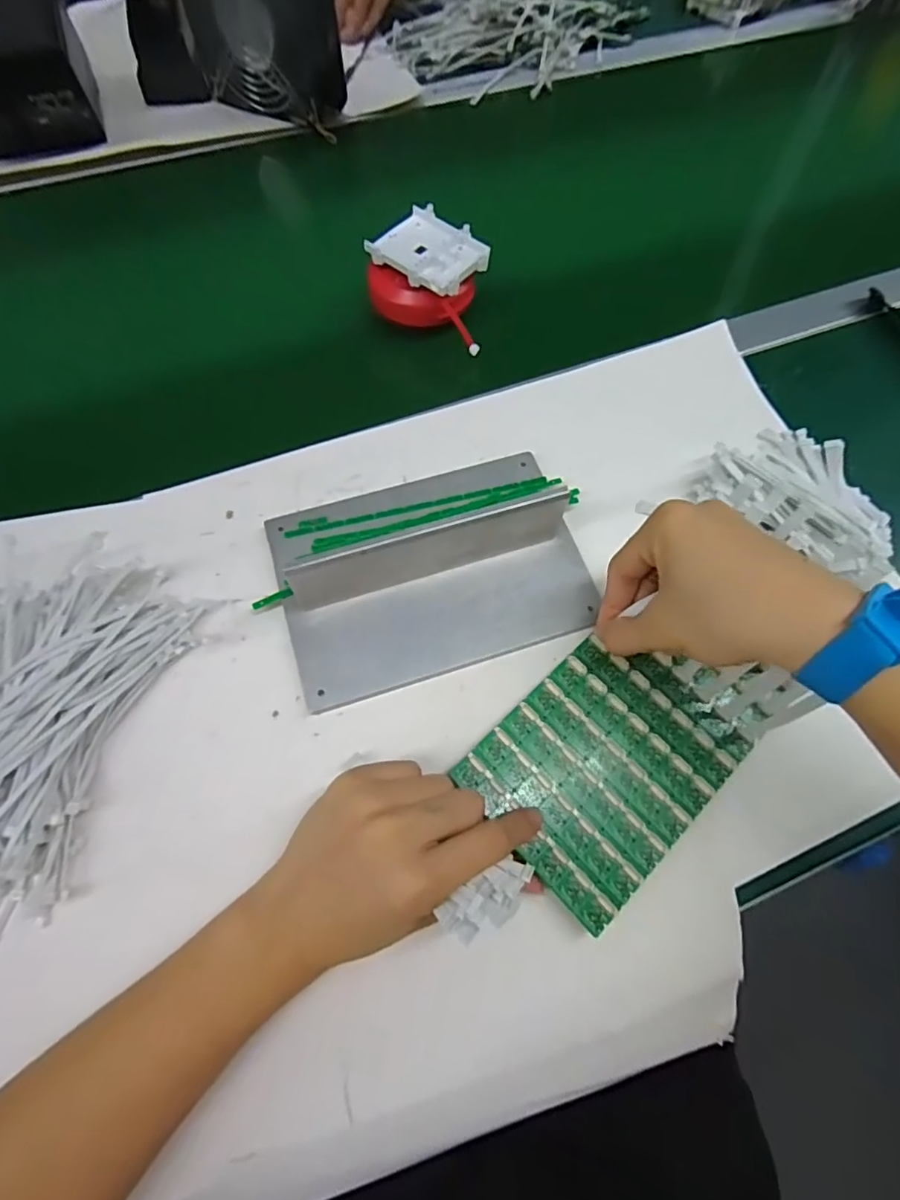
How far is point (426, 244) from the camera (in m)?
0.430
